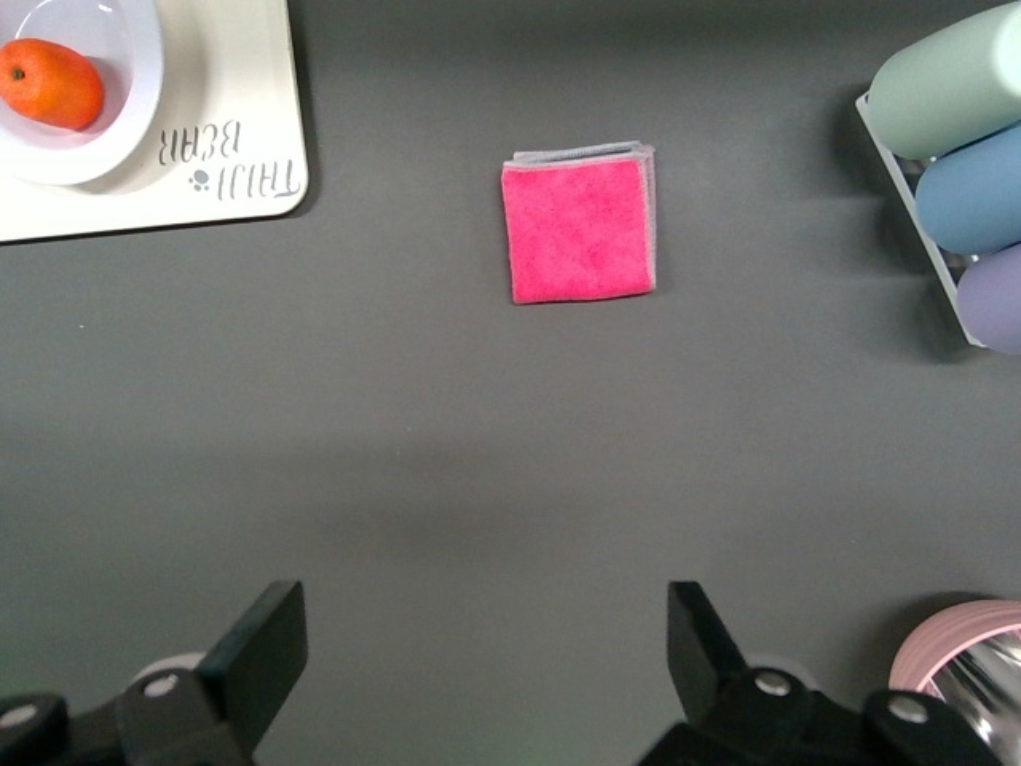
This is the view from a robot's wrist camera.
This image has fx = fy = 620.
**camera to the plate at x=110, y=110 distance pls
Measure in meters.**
0.56

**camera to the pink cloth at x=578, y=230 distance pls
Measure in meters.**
0.51

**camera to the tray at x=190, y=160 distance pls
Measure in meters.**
0.56

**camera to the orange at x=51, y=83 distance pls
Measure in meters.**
0.51

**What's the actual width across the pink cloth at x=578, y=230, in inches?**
5

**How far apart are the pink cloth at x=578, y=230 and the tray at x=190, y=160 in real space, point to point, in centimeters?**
36

